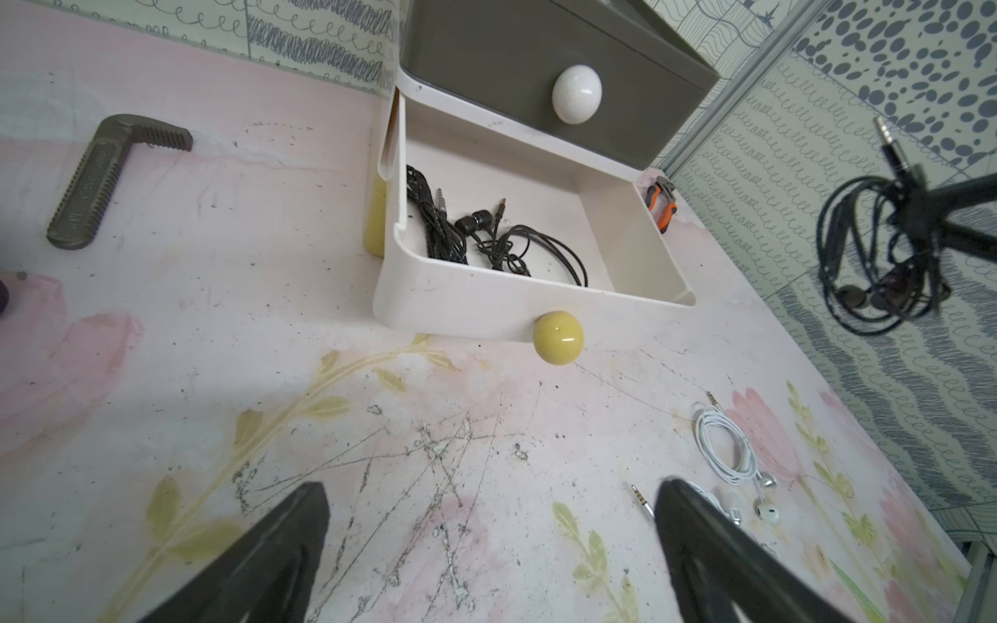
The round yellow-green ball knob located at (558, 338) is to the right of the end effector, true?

Yep.

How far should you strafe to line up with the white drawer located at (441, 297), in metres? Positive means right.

-0.025

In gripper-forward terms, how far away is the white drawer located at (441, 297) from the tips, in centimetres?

9.3

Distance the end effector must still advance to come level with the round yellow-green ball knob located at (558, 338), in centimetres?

10.0

